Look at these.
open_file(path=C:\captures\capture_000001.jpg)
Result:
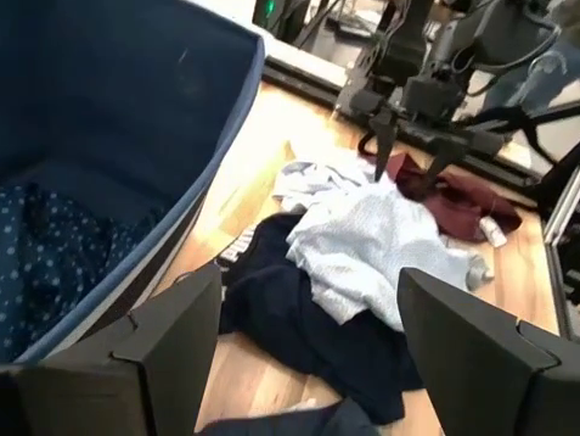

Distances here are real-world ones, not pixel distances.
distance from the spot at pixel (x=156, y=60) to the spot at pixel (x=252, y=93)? 5.6 inches
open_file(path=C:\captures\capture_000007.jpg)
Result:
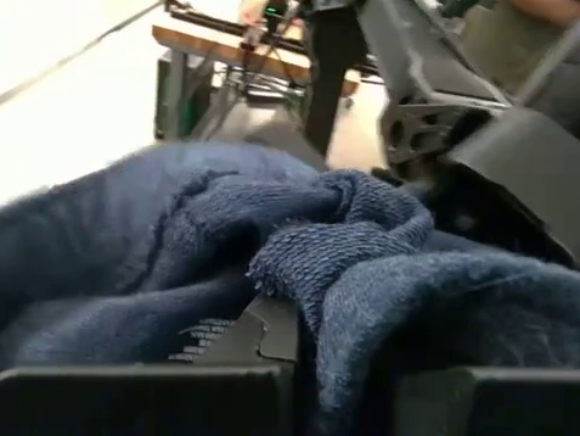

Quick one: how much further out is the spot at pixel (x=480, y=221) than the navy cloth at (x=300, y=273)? 2.0 inches
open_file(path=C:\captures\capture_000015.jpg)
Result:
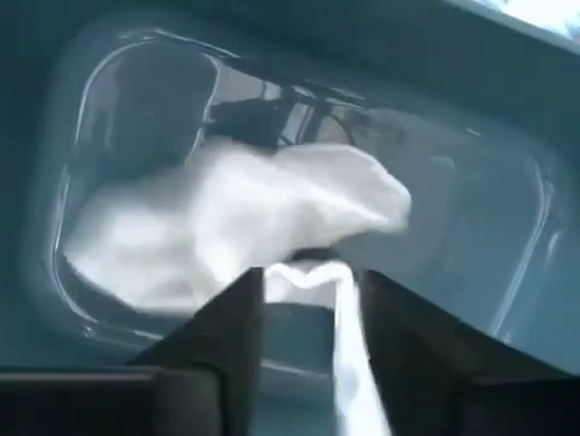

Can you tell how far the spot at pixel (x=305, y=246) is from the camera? 7.2 inches
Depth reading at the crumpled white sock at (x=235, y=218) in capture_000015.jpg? 6.7 inches
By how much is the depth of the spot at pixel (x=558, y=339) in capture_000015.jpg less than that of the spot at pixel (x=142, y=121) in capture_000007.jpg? 80.5 inches
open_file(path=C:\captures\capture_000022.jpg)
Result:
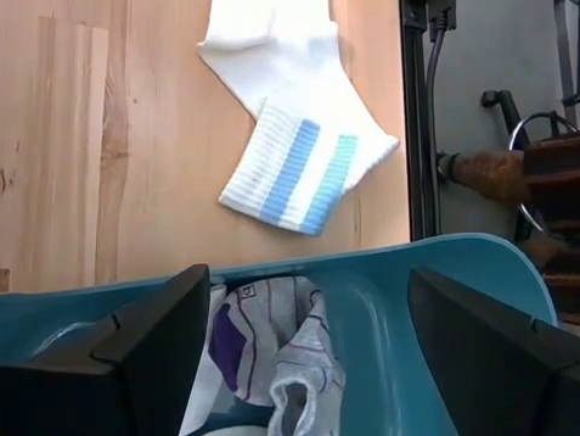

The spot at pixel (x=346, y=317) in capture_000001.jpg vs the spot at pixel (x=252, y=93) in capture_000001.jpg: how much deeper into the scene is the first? 5.3 inches
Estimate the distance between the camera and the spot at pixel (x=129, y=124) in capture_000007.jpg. 85.6 inches
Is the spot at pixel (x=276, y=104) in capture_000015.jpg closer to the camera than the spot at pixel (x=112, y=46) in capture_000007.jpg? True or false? true
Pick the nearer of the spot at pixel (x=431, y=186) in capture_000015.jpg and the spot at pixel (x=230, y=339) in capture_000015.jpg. the spot at pixel (x=230, y=339) in capture_000015.jpg
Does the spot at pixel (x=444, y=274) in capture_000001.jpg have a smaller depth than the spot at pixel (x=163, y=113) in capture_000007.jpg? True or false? true
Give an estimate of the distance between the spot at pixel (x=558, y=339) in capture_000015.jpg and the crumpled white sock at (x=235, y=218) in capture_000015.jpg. 6.2 inches
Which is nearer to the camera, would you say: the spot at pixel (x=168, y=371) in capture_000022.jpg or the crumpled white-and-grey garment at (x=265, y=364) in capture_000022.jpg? the spot at pixel (x=168, y=371) in capture_000022.jpg
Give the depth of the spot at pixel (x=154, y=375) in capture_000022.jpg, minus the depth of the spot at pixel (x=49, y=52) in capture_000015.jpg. -3.2 inches
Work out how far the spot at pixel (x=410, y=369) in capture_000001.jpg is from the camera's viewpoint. 17.7 inches
